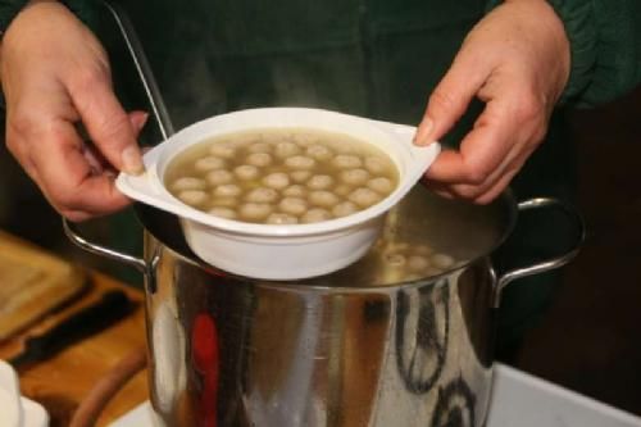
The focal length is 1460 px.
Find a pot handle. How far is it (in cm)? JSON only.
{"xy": [548, 262], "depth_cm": 91.4}
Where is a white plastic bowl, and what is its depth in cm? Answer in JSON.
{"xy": [280, 239], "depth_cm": 80.9}
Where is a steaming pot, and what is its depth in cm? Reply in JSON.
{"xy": [330, 321], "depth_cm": 83.0}
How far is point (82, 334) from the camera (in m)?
1.121
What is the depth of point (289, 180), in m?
0.917
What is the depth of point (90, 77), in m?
0.947
